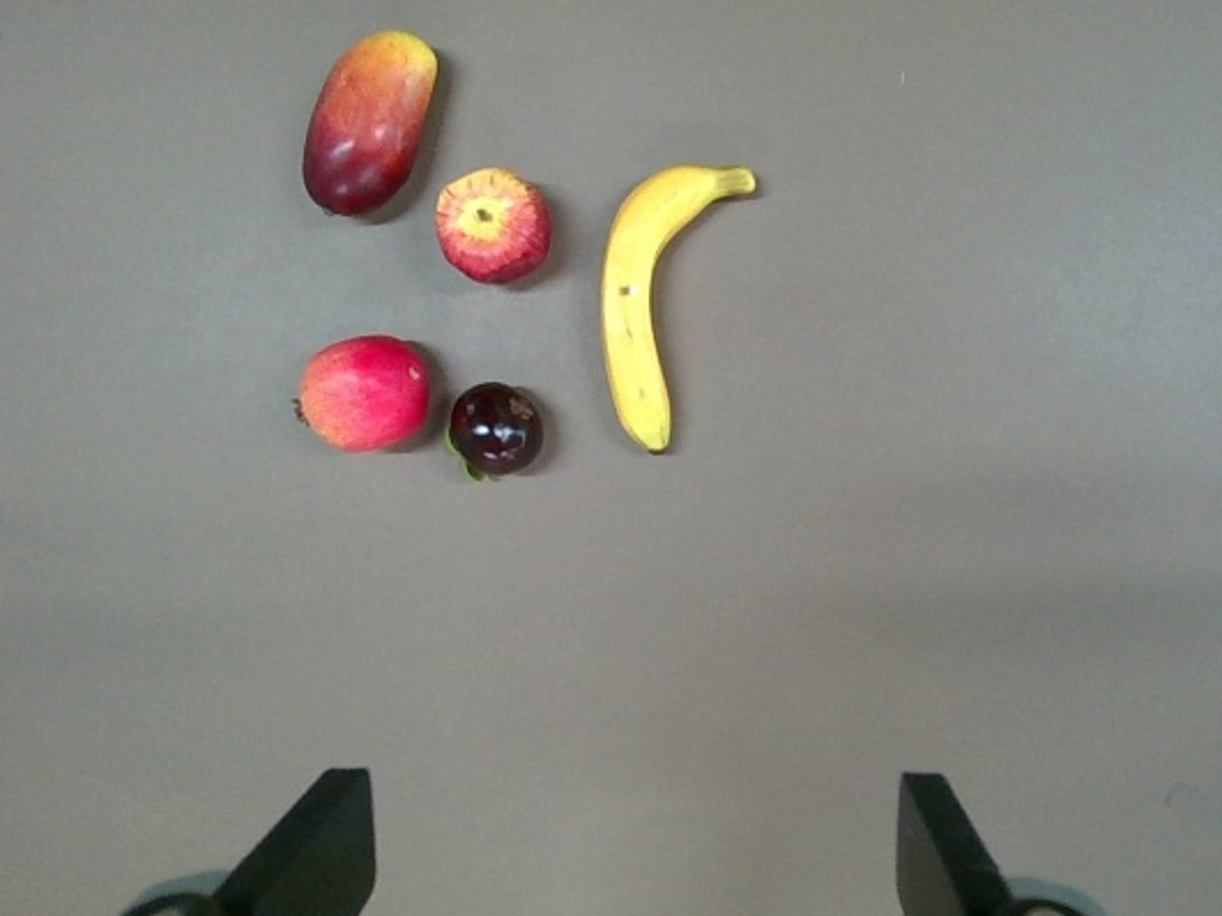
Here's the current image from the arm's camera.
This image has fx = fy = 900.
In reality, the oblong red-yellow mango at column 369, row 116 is 6 centimeters wide.
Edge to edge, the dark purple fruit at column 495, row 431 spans 6 centimeters.
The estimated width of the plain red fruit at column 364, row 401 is 8 centimeters.
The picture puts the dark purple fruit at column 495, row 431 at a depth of 56 centimeters.
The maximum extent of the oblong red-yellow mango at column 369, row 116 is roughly 12 centimeters.
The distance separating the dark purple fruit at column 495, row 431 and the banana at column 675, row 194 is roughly 19 centimeters.
